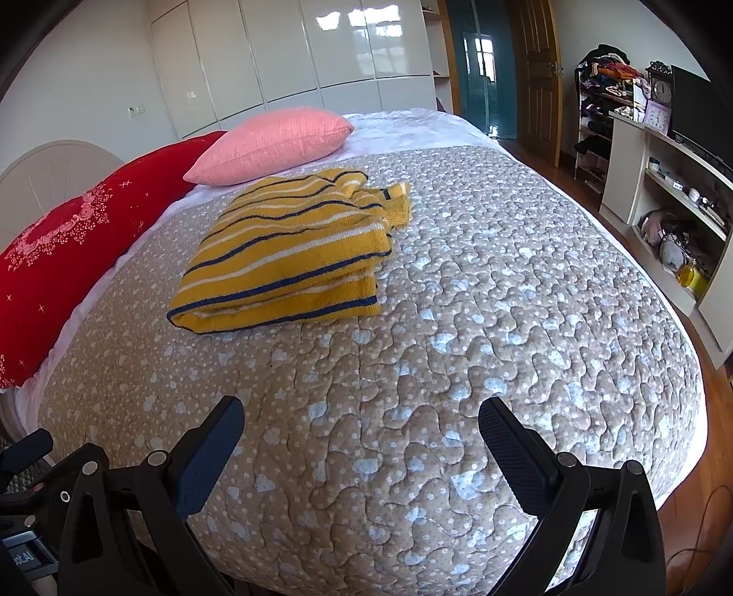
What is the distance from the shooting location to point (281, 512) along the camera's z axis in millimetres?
137

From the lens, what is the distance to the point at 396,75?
152.1 centimetres

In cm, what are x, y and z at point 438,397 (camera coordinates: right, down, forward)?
(4.8, 5.2, 17.0)

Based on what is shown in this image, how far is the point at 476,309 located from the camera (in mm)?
210

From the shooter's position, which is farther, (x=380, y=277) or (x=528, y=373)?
(x=380, y=277)

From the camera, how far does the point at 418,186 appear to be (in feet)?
1.301

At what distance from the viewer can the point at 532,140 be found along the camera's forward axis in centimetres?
206.6

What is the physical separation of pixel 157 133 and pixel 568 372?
8.662 ft

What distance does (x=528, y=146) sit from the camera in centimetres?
219.3

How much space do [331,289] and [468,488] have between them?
17.2cm

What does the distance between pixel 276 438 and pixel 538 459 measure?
15.5cm

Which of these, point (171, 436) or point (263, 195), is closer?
point (171, 436)

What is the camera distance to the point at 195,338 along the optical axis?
0.247m

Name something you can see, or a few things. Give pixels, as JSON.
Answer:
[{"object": "clothes rack", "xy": [603, 97]}]

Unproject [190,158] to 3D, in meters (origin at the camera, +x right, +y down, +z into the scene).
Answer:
(-0.620, -0.564, 0.760)

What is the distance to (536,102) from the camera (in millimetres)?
1715

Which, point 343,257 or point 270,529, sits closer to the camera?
point 270,529

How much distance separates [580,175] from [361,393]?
249.5 cm
